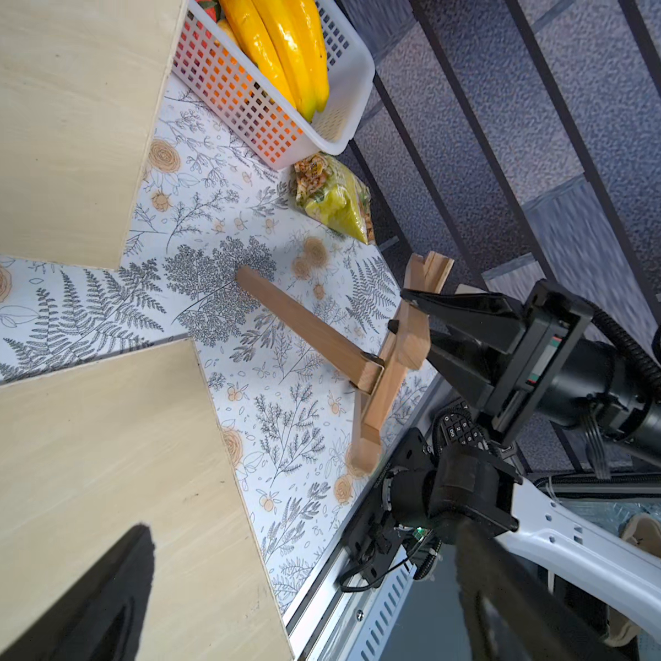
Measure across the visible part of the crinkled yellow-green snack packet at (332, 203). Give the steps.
Physical size: about 8.4 cm
Edge pixels: (317, 220), (357, 178)
Size in pixels = sqrt((357 - 317)^2 + (220 - 178)^2) = 58 px
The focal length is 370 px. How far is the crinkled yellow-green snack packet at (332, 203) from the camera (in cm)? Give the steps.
Depth = focal length * physical size / size in pixels = 370 * 8.4 / 58 = 53.6 cm
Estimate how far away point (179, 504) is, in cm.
32.3
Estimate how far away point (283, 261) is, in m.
0.48
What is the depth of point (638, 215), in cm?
46.6
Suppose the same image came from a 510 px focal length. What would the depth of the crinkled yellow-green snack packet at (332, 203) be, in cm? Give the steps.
Depth = focal length * physical size / size in pixels = 510 * 8.4 / 58 = 73.9 cm
